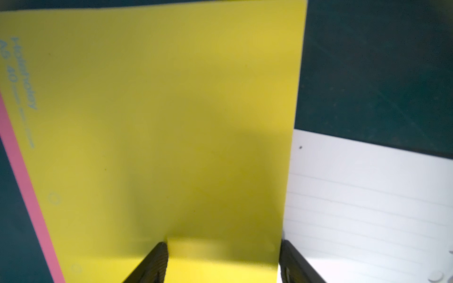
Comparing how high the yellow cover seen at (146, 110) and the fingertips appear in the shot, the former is higher.
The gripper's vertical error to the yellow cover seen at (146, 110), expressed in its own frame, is 6.8 cm up.
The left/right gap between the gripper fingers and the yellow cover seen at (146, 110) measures 4.0 cm left.
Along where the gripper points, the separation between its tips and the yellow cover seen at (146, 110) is 1.9 cm.
